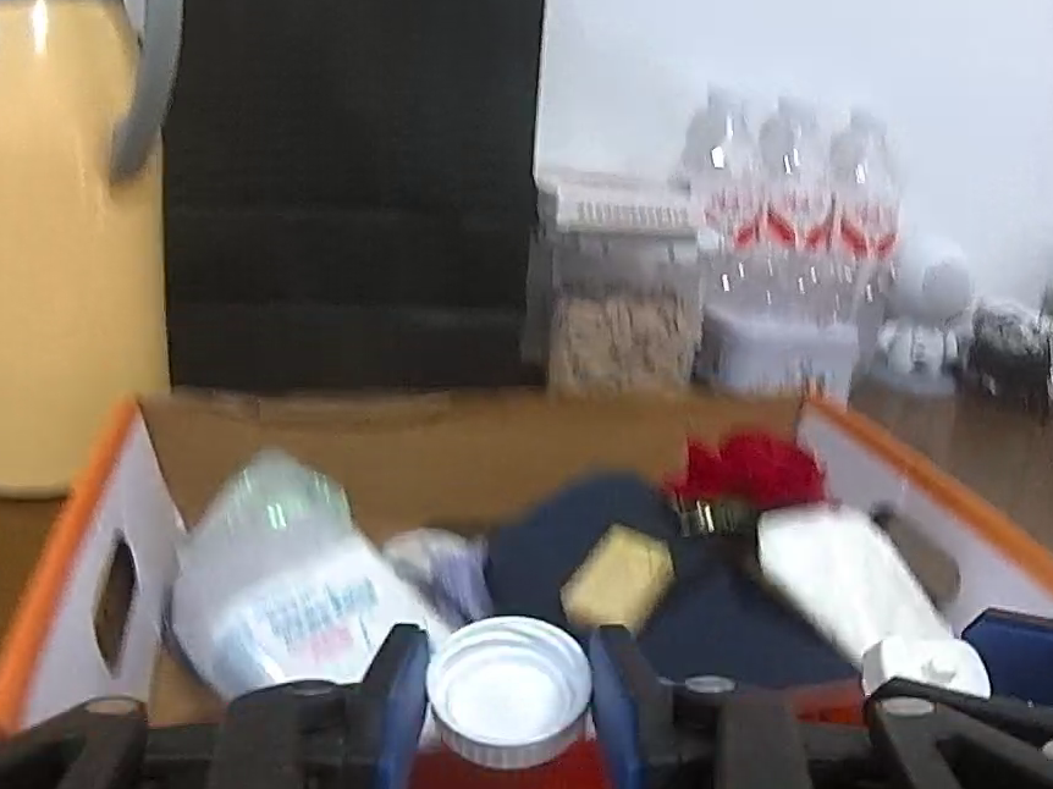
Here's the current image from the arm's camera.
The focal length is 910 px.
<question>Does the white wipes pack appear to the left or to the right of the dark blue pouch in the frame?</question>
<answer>Left</answer>
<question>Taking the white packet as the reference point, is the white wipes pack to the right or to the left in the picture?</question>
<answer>Left</answer>
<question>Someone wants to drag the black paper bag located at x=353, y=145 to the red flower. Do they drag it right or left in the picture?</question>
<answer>Right</answer>
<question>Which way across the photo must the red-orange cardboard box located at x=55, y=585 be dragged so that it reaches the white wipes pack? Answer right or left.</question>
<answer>Right</answer>
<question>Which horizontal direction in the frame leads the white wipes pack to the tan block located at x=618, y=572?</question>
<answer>Right</answer>
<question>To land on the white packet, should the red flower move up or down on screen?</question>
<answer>Down</answer>
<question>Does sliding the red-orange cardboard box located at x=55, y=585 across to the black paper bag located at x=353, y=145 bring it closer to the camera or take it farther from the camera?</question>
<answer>Farther</answer>
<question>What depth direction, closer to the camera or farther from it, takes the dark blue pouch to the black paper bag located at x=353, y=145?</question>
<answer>Farther</answer>
